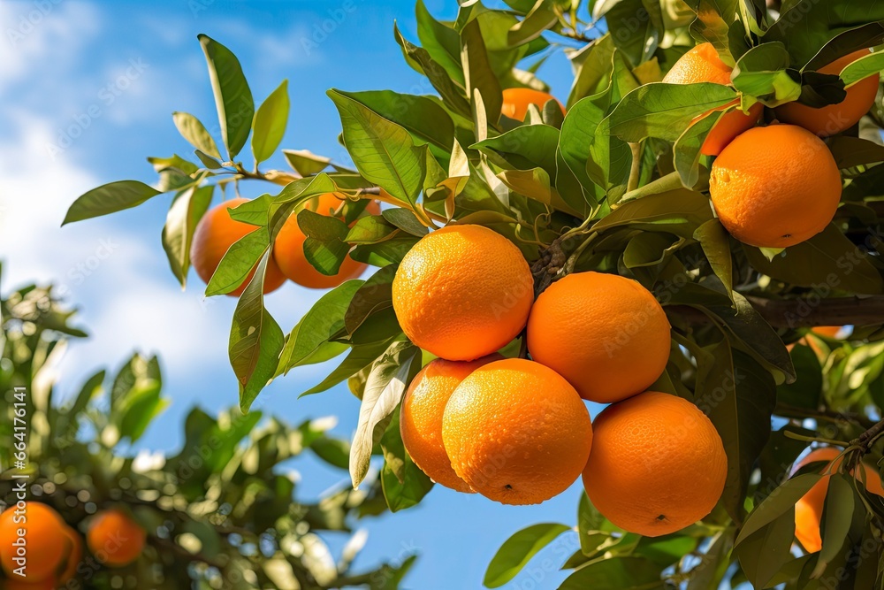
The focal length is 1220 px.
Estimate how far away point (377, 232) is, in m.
0.692
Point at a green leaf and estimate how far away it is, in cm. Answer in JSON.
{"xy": [737, 415], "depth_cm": 71.6}
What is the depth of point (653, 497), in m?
0.610
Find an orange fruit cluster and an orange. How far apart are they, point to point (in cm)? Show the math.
Orange fruit cluster: pixel (546, 392), depth ≈ 59.9 cm
Orange: pixel (516, 432), depth ≈ 59.4 cm
Difference in the image plane ≈ 2.5 cm
Depth difference = 59.9 - 59.4 = 0.5 cm
Total distance = √(difference in the image plane² + depth difference²) = √(2.5² + 0.5²) = 2.5 cm
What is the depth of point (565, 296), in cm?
62.4
